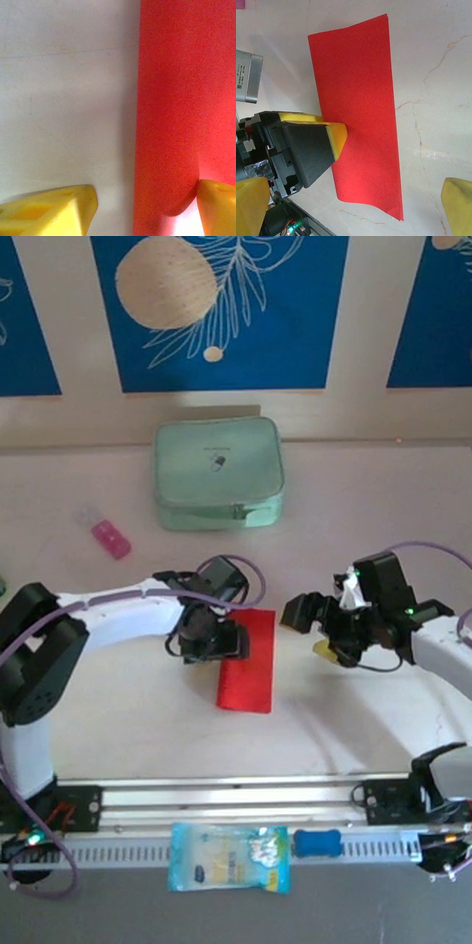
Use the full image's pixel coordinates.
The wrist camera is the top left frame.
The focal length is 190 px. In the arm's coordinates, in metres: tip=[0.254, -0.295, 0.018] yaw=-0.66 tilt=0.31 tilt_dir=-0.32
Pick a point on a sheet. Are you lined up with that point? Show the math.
Sheet: pixel (212, 98)
Going straight down, the gripper lands at: (141, 189)
Offset right in the image ≈ 0.030 m
Offset up in the image ≈ 0.043 m
Image right, in the arm's axes = (cos(yaw), sin(yaw)) = (cos(-0.66), sin(-0.66)) = (0.790, -0.613)
Image up, in the arm's axes = (-sin(yaw), cos(yaw)) = (0.613, 0.790)
Move = offset right · image right + offset up · image up = 0.030 · (0.790, -0.613) + 0.043 · (0.613, 0.790) = (0.050, 0.016) m
Goal = tip + move = (0.254, -0.295) + (0.050, 0.016) = (0.304, -0.279) m
Length of the move = √(0.050² + 0.016²) = 0.052 m
Lined up (within 0.02 m)? 0.052 ≥ 0.02, so no
